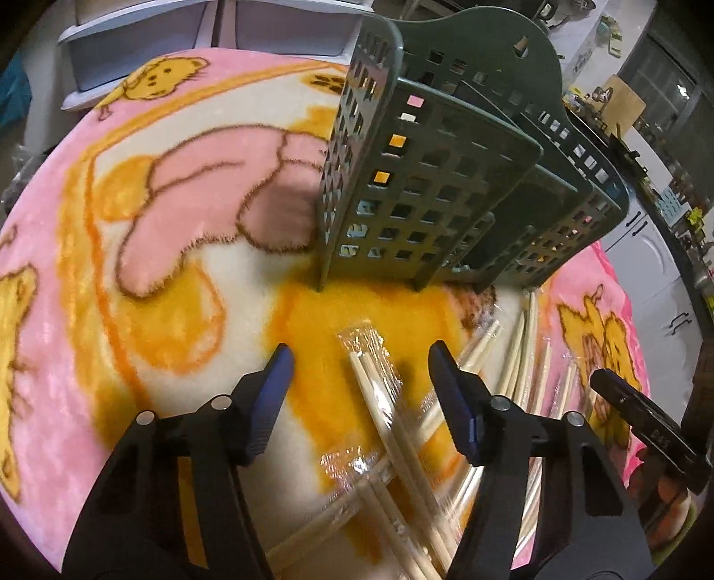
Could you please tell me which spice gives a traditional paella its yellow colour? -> Saffron
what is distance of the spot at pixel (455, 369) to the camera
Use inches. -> 3.7 in
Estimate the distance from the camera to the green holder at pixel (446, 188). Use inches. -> 3.9 in
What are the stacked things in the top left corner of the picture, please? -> Plastic storage drawers
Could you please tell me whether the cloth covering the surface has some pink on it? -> Yes, the cloth has pink areas on it.
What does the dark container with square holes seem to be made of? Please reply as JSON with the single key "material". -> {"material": "plastic"}
